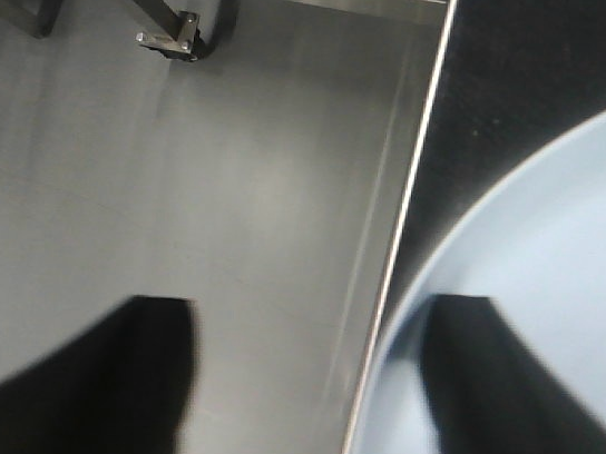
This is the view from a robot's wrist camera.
viewer distance to the surface at (164, 287) ... 39in.
additional distance the surface at (191, 107) beyond the surface at (423, 190) ... 34in.
farther object (the surface at (160, 396) | the surface at (319, 366)) ... The surface at (319, 366).
straight-line distance the surface at (319, 366) to the surface at (160, 396) ... 34in.
range to the surface at (538, 312) ... 6in.
depth to the surface at (416, 204) ... 6in.
distance from the surface at (416, 204) to the surface at (191, 107) ... 36in.
d(the surface at (538, 312), the surface at (164, 287)) ... 35in.
